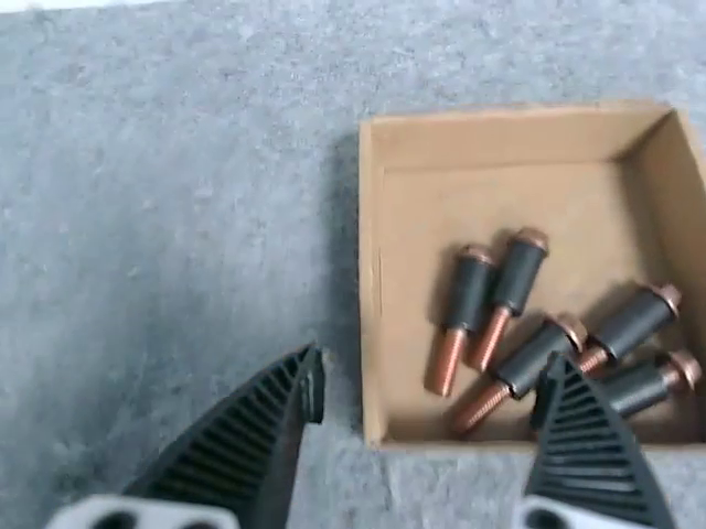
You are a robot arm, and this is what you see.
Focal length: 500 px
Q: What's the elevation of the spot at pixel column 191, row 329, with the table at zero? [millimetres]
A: 0 mm
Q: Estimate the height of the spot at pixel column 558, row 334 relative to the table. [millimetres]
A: 18 mm
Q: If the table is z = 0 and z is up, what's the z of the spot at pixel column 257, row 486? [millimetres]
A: 141 mm
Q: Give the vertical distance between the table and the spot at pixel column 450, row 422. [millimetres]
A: 0 mm
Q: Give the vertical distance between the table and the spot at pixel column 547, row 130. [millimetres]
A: 28 mm
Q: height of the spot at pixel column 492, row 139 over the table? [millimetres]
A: 25 mm
